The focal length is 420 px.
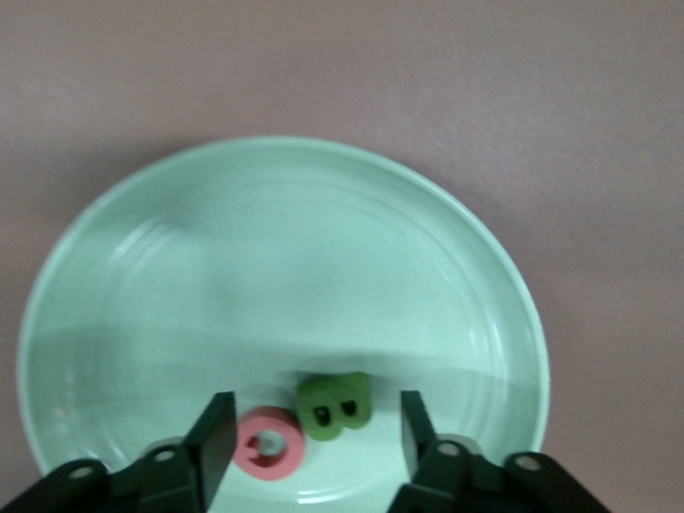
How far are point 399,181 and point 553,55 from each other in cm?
7.7

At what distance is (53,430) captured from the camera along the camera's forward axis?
0.161 m

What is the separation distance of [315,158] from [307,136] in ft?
0.075

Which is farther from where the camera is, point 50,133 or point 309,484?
point 309,484

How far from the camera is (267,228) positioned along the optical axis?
16.0cm

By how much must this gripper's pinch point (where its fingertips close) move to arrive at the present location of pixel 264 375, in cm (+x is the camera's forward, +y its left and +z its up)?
(1.0, 2.3, 1.0)

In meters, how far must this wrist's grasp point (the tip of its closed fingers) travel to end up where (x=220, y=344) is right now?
0.048

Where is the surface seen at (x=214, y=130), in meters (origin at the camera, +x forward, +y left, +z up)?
(0.158, 0.050, 0.049)

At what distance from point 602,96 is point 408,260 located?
0.095m

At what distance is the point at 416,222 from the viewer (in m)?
0.154

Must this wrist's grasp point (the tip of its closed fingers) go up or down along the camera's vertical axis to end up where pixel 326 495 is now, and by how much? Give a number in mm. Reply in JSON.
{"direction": "down", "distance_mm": 48}

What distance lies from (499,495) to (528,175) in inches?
4.46

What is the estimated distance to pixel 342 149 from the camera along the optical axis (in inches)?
5.33

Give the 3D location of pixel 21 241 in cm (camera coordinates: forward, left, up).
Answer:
(16.8, 13.2, 0.7)

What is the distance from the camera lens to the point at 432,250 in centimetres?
15.8

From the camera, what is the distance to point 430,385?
0.567 feet

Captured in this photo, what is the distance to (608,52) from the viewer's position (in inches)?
5.94

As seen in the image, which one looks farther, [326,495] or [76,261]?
[326,495]

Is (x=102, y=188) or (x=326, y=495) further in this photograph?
(x=326, y=495)

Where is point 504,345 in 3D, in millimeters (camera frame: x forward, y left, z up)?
(159, -62, -34)

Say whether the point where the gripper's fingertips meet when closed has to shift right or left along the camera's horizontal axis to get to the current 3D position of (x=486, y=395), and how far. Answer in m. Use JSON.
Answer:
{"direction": "right", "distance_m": 0.069}

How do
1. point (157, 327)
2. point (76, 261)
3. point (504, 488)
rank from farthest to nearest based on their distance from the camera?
point (157, 327) → point (76, 261) → point (504, 488)

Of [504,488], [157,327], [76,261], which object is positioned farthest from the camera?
[157,327]

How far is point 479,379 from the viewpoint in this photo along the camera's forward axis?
16.8cm

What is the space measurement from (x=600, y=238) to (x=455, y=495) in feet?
0.408

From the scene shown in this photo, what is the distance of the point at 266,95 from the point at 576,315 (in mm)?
153

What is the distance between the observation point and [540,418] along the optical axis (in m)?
0.154
